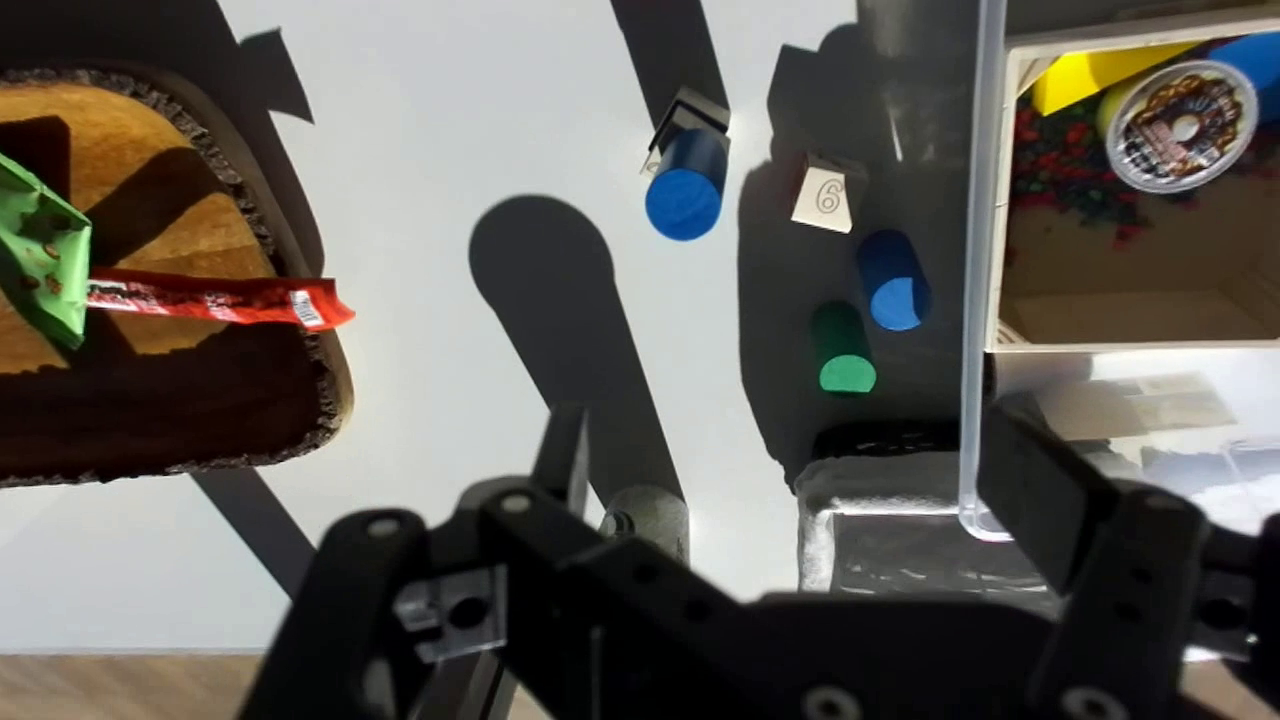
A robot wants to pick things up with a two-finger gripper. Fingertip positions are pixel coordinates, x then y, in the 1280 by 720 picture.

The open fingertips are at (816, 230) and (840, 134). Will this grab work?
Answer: Yes

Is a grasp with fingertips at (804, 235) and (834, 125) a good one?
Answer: Yes

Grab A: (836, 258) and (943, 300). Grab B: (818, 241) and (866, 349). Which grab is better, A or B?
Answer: A

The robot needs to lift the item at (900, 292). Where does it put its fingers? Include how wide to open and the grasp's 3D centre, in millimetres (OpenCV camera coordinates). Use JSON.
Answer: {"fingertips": [[843, 290], [944, 260]], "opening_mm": 51, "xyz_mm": [127, -45, 377]}

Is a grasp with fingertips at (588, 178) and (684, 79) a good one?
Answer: No

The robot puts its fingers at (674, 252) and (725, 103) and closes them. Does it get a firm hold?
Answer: Yes

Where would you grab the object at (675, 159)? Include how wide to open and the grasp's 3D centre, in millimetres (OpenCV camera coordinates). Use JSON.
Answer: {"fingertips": [[641, 223], [732, 124]], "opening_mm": 58, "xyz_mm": [17, -78, 306]}

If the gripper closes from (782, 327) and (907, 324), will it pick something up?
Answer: No

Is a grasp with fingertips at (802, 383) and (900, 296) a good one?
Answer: No

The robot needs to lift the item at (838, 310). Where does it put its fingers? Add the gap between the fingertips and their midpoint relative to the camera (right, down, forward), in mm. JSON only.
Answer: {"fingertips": [[808, 300], [877, 387]], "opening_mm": 68, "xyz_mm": [109, -9, 401]}

